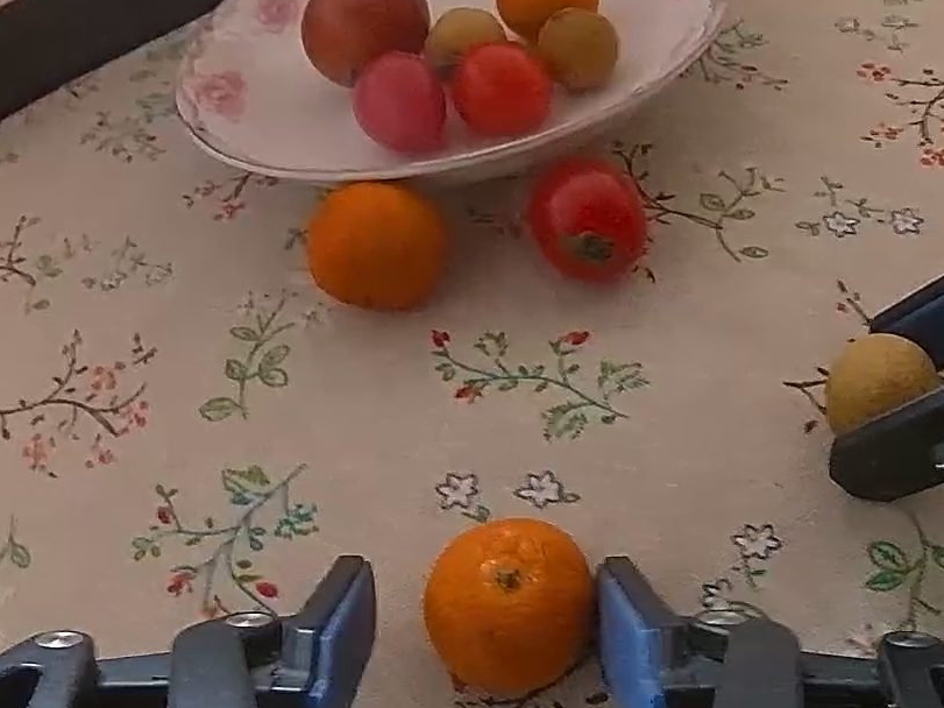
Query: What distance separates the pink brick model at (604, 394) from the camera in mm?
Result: not in this picture
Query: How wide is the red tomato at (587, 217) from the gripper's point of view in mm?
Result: 29
